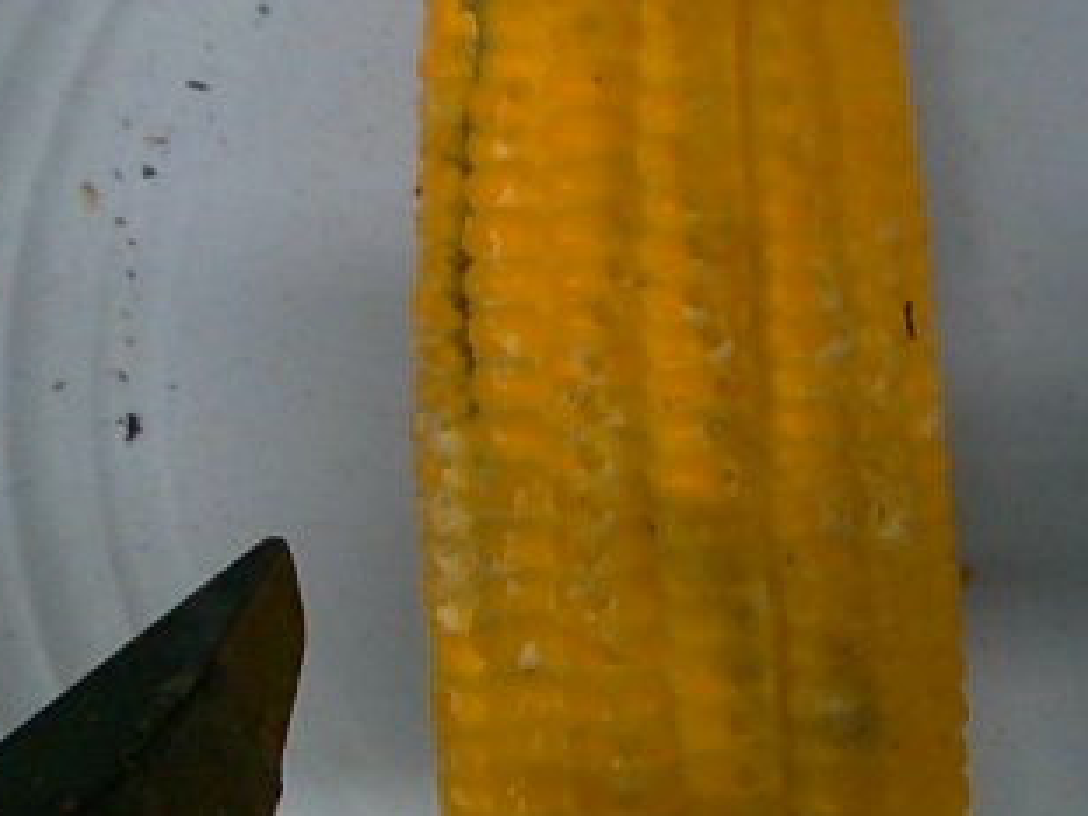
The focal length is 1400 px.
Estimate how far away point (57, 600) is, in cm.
15.2
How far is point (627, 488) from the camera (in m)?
0.110
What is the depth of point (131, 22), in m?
0.154
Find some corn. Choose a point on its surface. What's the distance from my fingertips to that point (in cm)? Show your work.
Where the fingertips would meet: pixel (842, 575), depth ≈ 10.0 cm
Corn: pixel (680, 457), depth ≈ 11.0 cm
Ahead = object depth − fingertip depth = 11.0 − 10.0 = 1.0 cm
Right of the fingertips ≈ -1.2 cm
Down from the fingertips ≈ -0.7 cm
Distance = √(ahead² + right² + down²) = √(1.0² + (-1.2)² + (-0.7)²) = 1.7 cm
